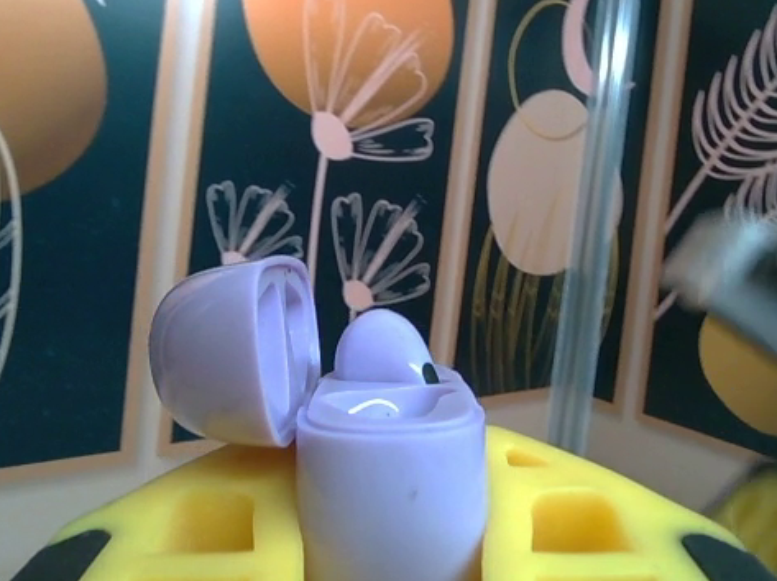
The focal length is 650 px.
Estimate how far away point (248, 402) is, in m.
0.07
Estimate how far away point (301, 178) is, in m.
0.64
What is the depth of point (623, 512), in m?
0.07
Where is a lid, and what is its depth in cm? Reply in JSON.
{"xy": [234, 338], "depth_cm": 7.0}
